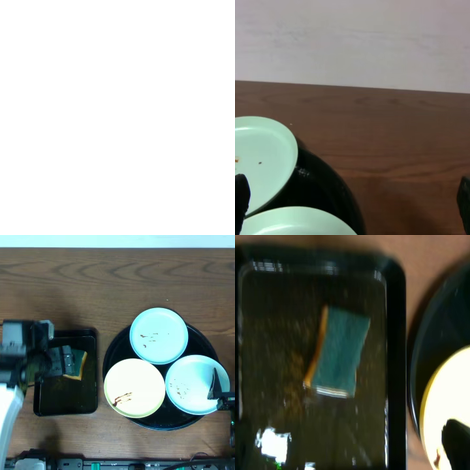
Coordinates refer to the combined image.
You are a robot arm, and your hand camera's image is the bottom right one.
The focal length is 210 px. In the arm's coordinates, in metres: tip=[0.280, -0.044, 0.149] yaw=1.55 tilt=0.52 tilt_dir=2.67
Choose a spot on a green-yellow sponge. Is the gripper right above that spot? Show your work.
Green-yellow sponge: pixel (341, 352)
Spot straight below the gripper: (317, 385)
Gap right in the image ≈ 0.026 m
Gap up in the image ≈ 0.035 m
Image right, in the arm's axes = (cos(yaw), sin(yaw)) = (cos(1.55), sin(1.55)) = (0.021, 1.000)
Image up, in the arm's axes = (-sin(yaw), cos(yaw)) = (-1.000, 0.021)
Move = gap right × image right + gap up × image up = 0.026 × (0.021, 1.000) + 0.035 × (-1.000, 0.021) = (-0.034, 0.027) m
Goal = tip + move = (0.280, -0.044) + (-0.034, 0.027) = (0.246, -0.017) m
Distance to move = √((-0.034)² + 0.027²) = 0.043 m
Lined up (within 0.02 m)? 0.043 ≥ 0.02, so no
